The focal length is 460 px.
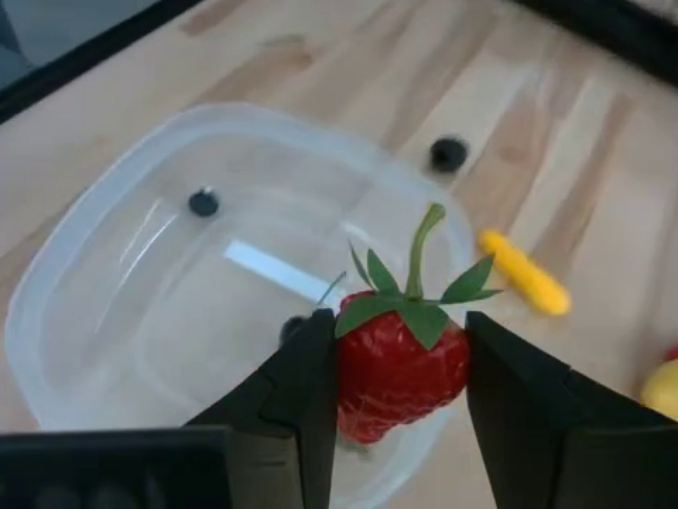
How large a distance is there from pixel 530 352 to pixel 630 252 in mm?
261

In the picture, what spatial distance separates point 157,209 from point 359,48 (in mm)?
197

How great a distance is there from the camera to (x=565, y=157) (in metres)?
0.324

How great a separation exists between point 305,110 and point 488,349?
25.3cm

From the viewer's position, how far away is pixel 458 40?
37.1cm

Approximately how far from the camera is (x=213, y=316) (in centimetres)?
23.1

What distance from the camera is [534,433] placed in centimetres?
6.9

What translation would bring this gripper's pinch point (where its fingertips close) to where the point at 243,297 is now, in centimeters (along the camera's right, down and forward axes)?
(-6.5, 0.4, 12.8)

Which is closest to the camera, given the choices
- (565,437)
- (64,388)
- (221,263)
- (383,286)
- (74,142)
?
(565,437)

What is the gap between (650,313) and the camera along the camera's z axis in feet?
0.881

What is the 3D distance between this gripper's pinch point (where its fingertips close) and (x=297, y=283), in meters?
0.141

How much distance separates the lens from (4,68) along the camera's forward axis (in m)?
0.293

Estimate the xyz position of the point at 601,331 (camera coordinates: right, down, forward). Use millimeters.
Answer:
(152, 45, 257)

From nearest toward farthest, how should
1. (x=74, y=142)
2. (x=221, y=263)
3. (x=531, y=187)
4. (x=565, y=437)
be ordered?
(x=565, y=437) < (x=221, y=263) < (x=74, y=142) < (x=531, y=187)

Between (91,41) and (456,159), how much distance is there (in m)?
0.248

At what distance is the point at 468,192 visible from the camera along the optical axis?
0.294 m

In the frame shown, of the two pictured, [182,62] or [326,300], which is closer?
[326,300]

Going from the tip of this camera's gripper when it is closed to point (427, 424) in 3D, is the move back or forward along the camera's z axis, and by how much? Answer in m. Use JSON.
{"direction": "forward", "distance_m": 0.111}

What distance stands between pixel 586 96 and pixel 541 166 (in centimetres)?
10.0

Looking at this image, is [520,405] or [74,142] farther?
[74,142]

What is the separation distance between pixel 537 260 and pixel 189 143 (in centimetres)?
22.1

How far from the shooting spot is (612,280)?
0.276 meters

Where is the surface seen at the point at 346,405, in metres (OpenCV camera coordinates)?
(0.002, 0.032, 0.099)

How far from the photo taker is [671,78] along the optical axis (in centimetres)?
38.2

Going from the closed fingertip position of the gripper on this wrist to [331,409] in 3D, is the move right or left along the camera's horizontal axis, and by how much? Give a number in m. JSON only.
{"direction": "left", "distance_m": 0.018}

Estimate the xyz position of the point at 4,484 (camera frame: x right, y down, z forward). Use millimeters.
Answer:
(-25, 17, 36)

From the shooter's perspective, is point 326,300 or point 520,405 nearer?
point 520,405
